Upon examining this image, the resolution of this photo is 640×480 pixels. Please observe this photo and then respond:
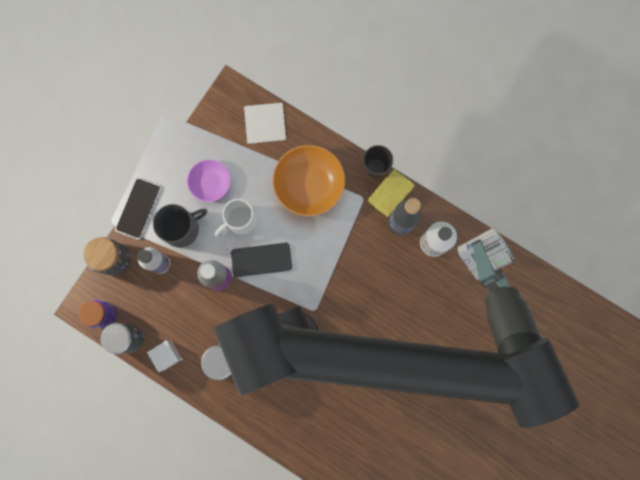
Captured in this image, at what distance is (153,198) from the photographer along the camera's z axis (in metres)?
1.633

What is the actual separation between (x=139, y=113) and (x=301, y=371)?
6.042 ft

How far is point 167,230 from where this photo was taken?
5.335ft

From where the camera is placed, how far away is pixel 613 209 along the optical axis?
8.306 ft

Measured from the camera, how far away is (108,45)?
262.3 centimetres

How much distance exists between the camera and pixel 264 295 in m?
1.611

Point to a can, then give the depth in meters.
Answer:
[215, 363], 1.480 meters

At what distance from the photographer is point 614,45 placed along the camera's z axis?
262.2cm

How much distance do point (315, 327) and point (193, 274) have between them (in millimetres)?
319

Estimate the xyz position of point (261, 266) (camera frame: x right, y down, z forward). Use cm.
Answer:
(-13.9, 6.3, 161.0)

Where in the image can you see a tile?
(264, 123)

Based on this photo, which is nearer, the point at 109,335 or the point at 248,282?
the point at 109,335

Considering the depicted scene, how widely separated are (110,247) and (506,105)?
1679mm

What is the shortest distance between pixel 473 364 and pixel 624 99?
6.424 feet

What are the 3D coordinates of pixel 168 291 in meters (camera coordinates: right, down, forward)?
(-0.360, 0.122, 1.612)

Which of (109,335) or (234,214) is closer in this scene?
(109,335)

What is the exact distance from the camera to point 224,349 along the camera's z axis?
1007mm

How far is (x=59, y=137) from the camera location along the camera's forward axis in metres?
2.572

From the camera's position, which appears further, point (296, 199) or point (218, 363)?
point (296, 199)
